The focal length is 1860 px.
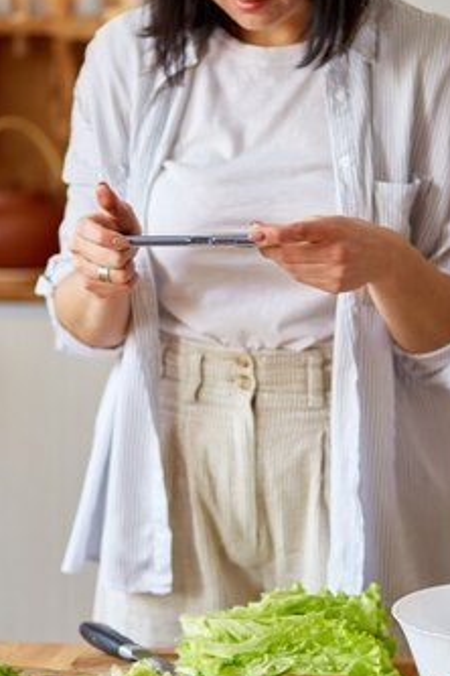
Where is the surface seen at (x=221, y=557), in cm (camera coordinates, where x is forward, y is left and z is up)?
(259, 0, -30)

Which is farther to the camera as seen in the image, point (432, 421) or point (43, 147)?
point (43, 147)

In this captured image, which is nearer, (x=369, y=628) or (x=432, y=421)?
(x=369, y=628)

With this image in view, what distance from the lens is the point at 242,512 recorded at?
8.34 feet

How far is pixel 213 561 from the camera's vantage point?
257 centimetres

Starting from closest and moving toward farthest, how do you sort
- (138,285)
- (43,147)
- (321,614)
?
(321,614)
(138,285)
(43,147)

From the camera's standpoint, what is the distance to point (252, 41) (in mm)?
2600

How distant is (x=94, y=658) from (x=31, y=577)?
1811mm

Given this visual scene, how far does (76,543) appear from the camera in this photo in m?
2.68

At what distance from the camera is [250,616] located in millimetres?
2159

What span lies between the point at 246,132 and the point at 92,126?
227 mm

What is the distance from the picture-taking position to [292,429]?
8.29 feet

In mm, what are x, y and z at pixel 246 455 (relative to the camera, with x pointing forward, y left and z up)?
(2516, -29, -159)

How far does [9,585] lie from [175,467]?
5.18 ft

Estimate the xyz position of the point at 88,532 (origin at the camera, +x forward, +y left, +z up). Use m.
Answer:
(2.68, 0.20, -0.28)

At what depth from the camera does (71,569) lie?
8.81ft

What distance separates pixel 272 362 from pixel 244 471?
15 cm

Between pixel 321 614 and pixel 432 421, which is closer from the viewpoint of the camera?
pixel 321 614

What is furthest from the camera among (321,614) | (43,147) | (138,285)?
(43,147)

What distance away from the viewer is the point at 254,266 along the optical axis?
254cm

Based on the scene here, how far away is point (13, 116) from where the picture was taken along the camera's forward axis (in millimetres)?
4358

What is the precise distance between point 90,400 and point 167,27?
1.52m

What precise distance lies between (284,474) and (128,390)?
0.24 m
